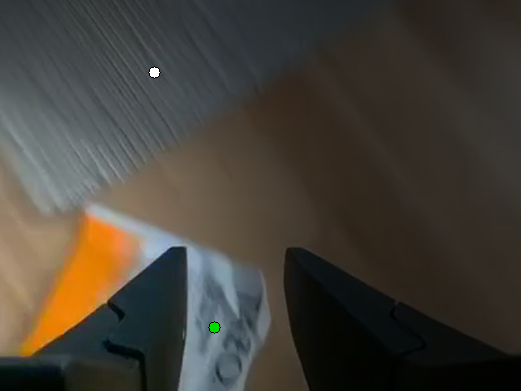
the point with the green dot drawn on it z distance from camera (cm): 16.5
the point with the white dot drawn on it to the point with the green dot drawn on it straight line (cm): 10.8
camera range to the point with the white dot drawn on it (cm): 18.6
